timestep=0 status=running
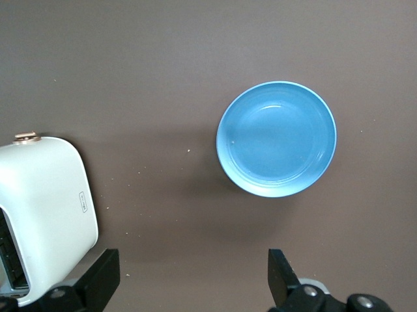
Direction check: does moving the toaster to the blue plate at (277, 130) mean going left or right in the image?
right
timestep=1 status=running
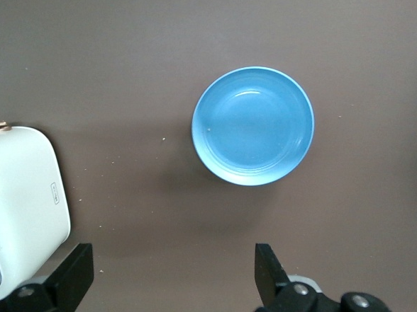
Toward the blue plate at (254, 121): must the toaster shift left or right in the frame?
right
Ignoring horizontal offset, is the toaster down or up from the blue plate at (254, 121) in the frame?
down
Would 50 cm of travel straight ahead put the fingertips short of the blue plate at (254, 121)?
No
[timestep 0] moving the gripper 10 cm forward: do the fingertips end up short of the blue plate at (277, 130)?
Yes
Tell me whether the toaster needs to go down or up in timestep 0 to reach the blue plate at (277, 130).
up
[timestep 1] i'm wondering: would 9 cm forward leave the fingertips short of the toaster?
Yes
